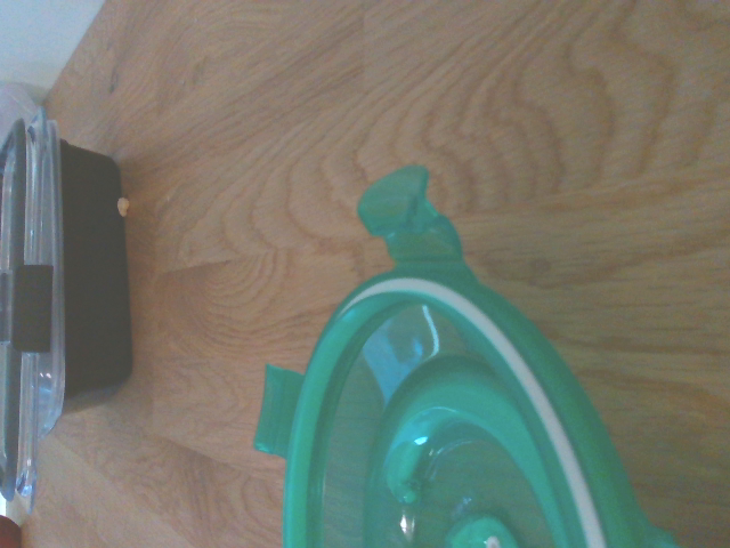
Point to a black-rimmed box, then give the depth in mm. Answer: (81, 281), 442 millimetres
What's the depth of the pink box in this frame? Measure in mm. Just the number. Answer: not found
